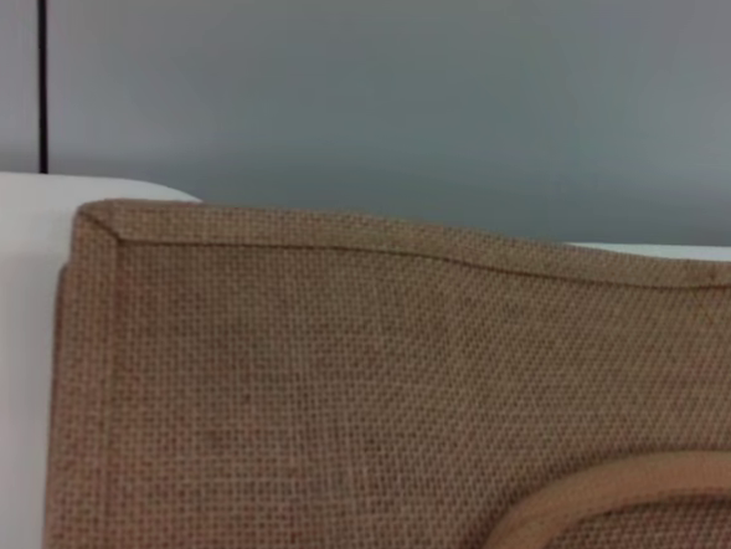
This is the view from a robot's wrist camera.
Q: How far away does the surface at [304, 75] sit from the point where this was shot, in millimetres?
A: about 276 mm
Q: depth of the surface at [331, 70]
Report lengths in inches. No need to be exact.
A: about 11 in
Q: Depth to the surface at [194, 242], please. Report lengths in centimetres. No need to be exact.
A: about 24 cm
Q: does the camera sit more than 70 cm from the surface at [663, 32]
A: no
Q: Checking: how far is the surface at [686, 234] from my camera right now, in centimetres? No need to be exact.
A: about 37 cm
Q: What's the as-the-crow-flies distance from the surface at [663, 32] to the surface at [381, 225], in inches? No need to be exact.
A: about 5 in
